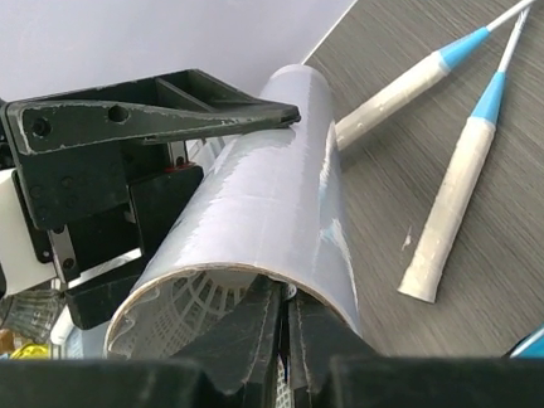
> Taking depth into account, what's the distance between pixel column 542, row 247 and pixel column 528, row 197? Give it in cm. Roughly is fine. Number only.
4
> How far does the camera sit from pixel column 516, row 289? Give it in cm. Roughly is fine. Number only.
35
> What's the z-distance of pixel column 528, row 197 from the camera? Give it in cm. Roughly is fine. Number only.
37
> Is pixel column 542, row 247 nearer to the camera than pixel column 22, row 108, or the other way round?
pixel column 22, row 108
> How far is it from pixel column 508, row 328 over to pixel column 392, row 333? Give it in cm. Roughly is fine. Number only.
10
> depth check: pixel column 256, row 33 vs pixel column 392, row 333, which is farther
pixel column 256, row 33
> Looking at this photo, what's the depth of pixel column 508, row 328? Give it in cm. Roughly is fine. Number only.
35
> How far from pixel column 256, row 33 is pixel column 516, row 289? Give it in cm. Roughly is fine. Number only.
50
